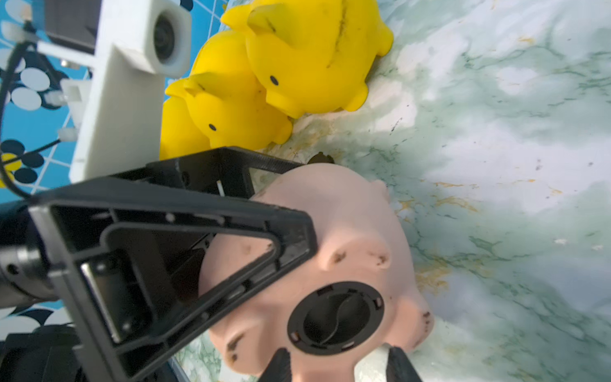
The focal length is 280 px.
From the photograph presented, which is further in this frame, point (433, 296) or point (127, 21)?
point (433, 296)

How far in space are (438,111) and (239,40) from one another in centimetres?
19.9

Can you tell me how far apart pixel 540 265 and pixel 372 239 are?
0.307 feet

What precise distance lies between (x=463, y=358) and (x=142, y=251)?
6.10 inches

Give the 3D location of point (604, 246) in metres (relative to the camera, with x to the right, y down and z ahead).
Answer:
(0.132, 0.023, 0.108)

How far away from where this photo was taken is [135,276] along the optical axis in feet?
0.335

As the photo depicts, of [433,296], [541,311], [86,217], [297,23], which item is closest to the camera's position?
[86,217]

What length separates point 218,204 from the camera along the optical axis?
9.9cm

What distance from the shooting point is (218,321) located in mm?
107

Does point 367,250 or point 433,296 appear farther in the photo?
point 433,296

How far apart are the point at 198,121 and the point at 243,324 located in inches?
8.86

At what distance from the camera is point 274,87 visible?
8.69 inches

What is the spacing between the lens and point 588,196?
0.118 metres

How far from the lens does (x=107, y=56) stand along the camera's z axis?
126mm

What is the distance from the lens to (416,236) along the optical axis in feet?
0.561

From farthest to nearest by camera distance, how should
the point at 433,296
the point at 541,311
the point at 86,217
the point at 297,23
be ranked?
the point at 297,23
the point at 433,296
the point at 541,311
the point at 86,217

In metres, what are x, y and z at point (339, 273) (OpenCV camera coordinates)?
(0.014, 0.030, 0.103)

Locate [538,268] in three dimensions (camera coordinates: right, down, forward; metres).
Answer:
(0.114, 0.035, 0.122)

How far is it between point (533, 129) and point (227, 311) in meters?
0.177

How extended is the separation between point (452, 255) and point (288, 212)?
0.109 metres

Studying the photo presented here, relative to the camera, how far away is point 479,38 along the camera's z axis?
18.5 cm

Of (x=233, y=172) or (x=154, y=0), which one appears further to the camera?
(x=233, y=172)

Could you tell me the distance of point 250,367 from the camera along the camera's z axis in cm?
10.7
